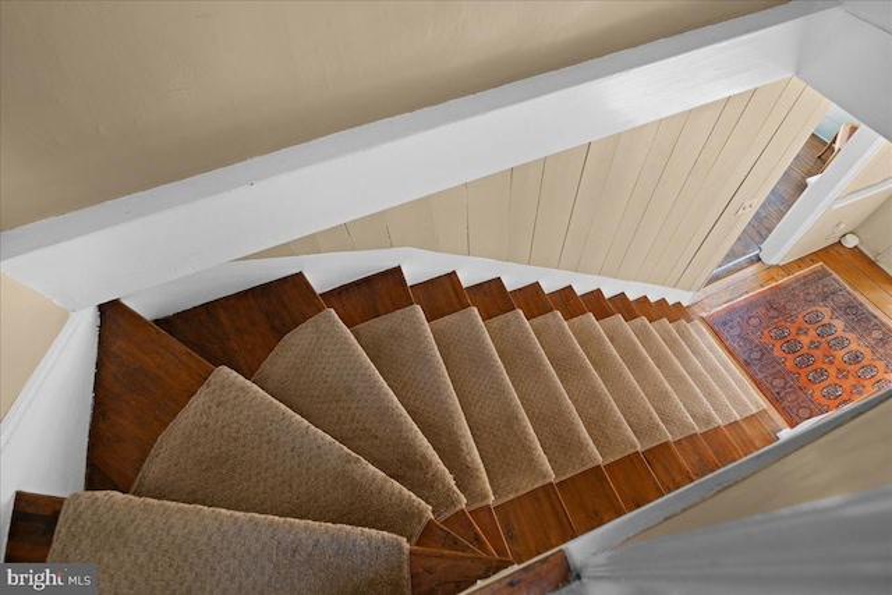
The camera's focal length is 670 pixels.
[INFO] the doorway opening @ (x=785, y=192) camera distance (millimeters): 4278
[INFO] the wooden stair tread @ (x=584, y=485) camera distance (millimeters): 1948
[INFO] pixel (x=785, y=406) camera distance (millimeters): 3560
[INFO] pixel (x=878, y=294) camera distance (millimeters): 3913
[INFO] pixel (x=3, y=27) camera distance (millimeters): 1130
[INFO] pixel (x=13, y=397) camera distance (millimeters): 1268
